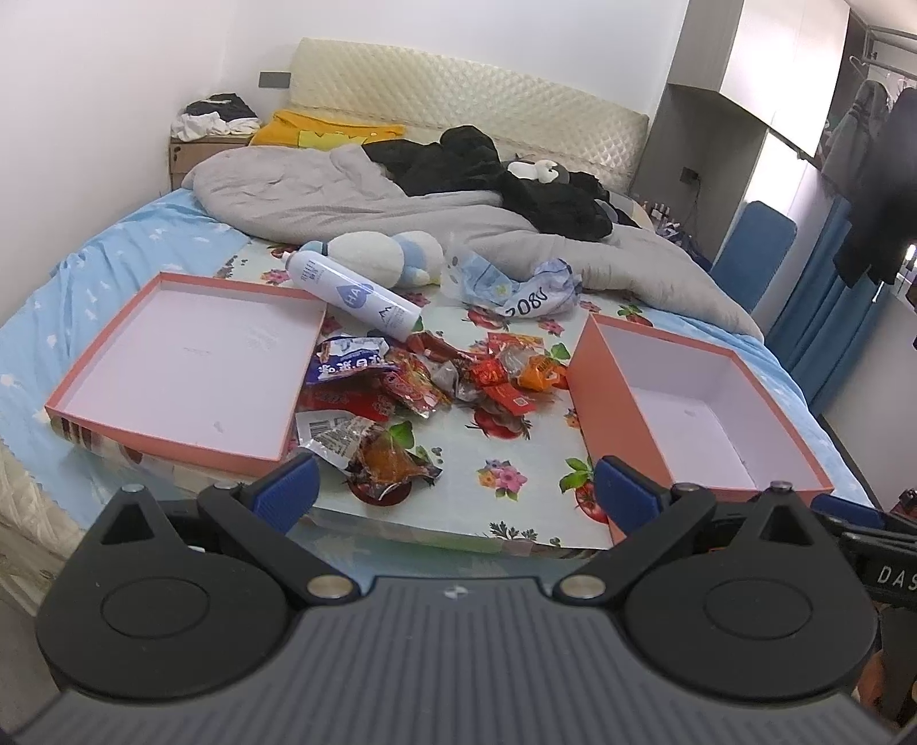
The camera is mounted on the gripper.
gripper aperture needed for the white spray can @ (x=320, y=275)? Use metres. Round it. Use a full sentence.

The width across the white spray can @ (x=320, y=275) works out to 0.06 m.

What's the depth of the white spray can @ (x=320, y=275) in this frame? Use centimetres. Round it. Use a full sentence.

In camera coordinates, the white spray can @ (x=320, y=275) has a depth of 60 cm.

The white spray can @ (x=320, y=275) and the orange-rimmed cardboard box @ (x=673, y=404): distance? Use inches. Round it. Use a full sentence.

The Euclidean distance from the white spray can @ (x=320, y=275) to the orange-rimmed cardboard box @ (x=673, y=404) measures 25 in.

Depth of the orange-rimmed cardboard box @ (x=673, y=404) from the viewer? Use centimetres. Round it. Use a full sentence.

From where the picture was taken, the orange-rimmed cardboard box @ (x=673, y=404) is about 68 cm away.

